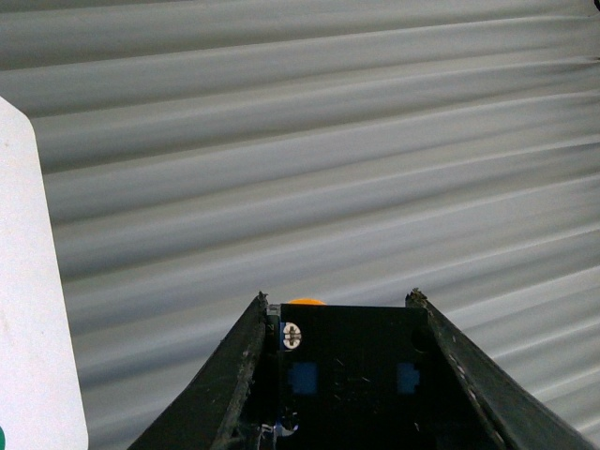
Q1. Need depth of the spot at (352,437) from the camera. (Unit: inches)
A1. 3

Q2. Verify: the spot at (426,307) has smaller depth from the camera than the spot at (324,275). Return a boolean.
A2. true

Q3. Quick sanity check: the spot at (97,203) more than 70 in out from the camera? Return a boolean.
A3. false

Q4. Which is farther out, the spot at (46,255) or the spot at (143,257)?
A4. spot at (143,257)

